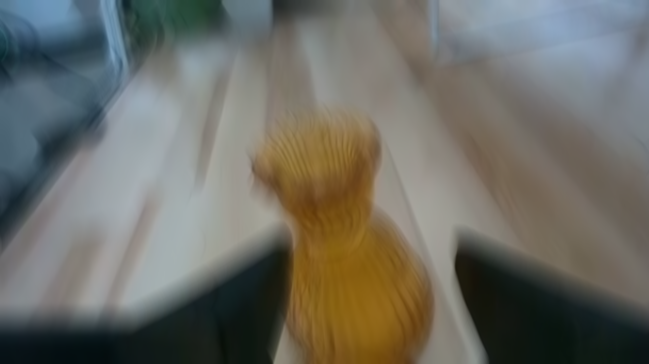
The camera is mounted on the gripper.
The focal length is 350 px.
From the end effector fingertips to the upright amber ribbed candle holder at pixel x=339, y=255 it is 0.02 meters.
